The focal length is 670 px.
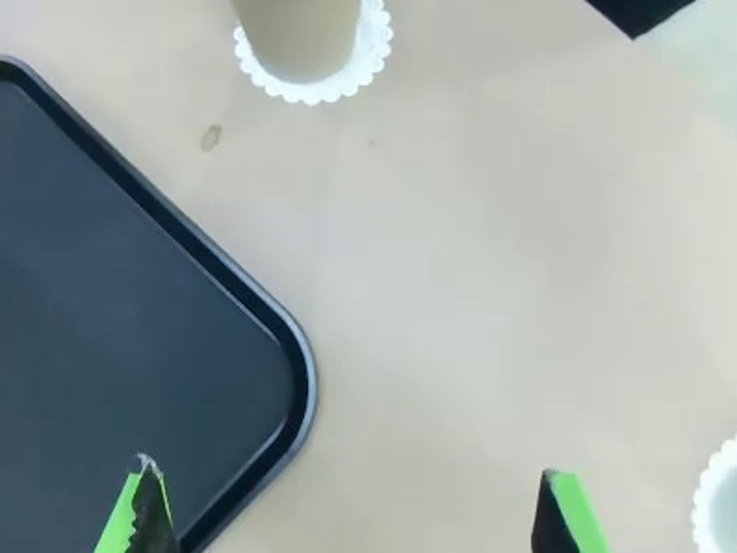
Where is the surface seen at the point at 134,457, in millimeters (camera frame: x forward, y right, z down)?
(350, -130, 100)

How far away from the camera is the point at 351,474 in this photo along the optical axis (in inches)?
14.12

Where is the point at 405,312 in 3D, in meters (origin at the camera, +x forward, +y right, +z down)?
(0.374, 0.021, 0.020)

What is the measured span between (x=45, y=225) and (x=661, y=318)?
0.37m

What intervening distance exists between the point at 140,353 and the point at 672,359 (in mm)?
311

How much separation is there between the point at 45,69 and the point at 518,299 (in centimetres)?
33.4

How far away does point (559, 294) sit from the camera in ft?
1.24

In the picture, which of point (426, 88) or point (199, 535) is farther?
point (426, 88)

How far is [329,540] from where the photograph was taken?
352 millimetres

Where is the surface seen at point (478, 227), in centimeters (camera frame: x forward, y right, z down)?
(38.4, 6.3, -2.8)

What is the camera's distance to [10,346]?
360 mm

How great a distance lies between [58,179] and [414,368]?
0.791 ft

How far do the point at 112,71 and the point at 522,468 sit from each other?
1.139ft

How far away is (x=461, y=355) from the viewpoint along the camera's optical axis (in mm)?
371

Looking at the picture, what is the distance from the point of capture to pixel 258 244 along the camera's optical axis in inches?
14.92

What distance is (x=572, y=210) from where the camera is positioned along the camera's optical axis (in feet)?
1.27

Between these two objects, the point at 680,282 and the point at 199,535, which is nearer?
the point at 199,535

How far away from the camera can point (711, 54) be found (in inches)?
55.05

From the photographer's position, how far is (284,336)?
0.36 meters

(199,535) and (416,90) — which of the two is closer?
(199,535)

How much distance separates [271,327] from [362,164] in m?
0.11
